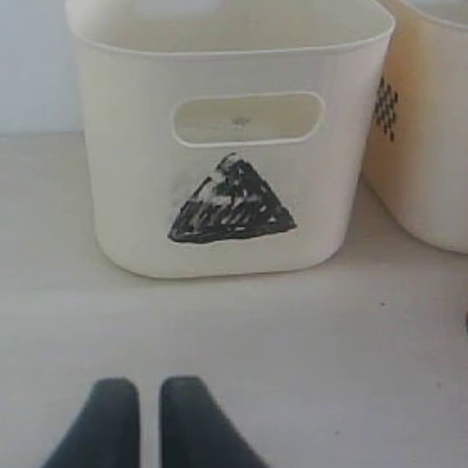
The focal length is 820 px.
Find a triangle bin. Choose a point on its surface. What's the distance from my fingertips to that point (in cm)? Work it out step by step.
Where the fingertips would meet: at (161, 462), depth ≈ 12.0 cm
Triangle bin: at (223, 81), depth ≈ 40.9 cm
Ahead = object depth - fingertip depth = 40.9 - 12.0 = 28.9 cm
Right of the fingertips ≈ 3.5 cm
Down from the fingertips ≈ -11.3 cm
Straight-line distance = √(ahead² + right² + down²) = √(28.9² + 3.5² + (-11.3)²) = 31.2 cm
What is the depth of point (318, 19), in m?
0.557
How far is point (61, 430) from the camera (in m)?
0.378
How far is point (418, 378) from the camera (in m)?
0.411
